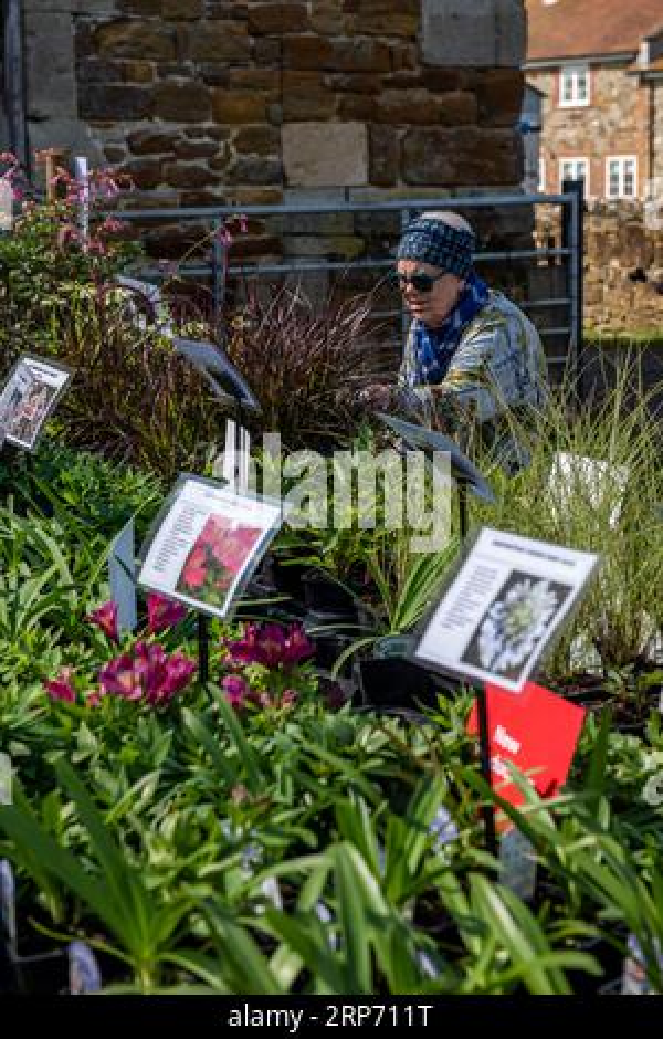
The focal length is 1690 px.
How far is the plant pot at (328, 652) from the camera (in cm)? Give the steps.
Edge pixels: (313, 658), (351, 659)
Real span ≈ 7.2 cm
Span in pixels = √((351 - 313)² + (659 - 658)²) = 38 px
Depth = focal length · real span / span in pixels = 1690 · 7.2 / 38 = 320.2 cm
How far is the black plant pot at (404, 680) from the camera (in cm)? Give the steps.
Edge pixels: (360, 682), (439, 687)
Real span ≈ 13.1 cm
Span in pixels = √((439 - 360)² + (687 - 682)²) = 79 px
Depth = focal length · real span / span in pixels = 1690 · 13.1 / 79 = 280.2 cm
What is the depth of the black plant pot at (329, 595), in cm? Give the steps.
Edge pixels: (303, 597), (352, 597)
Real span ≈ 10.1 cm
Span in pixels = 352 - 303 = 49 px
Depth = focal length · real span / span in pixels = 1690 · 10.1 / 49 = 348.3 cm
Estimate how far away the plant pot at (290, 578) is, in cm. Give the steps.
Edge pixels: (273, 556), (304, 600)
Real span ≈ 11.5 cm
Span in pixels = √((304 - 273)² + (600 - 556)²) = 54 px
Depth = focal length · real span / span in pixels = 1690 · 11.5 / 54 = 359.9 cm
